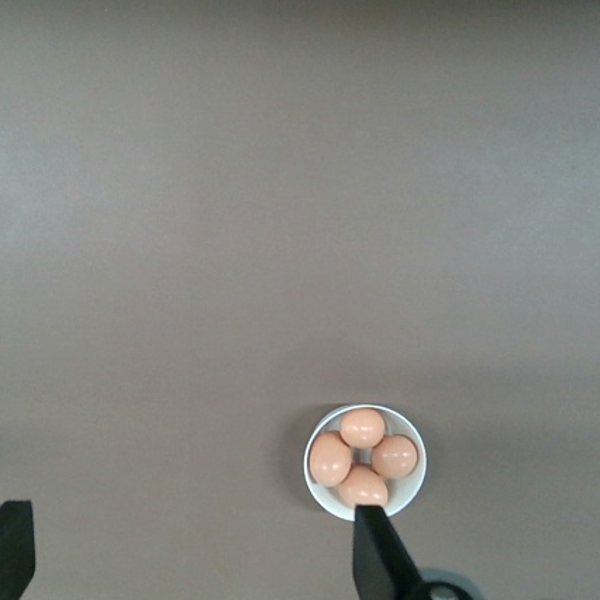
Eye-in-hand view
The arm's lateral step to align the jaws with the tan-brown egg at (364, 488) is 13.9 cm right.
With respect to the gripper tips, the lateral displacement of the bowl at (402, 490) is 18.1 cm right.
Projected onto the approach axis, the distance from the fingertips to the tan-brown egg at (364, 488) comes to 34.3 cm.
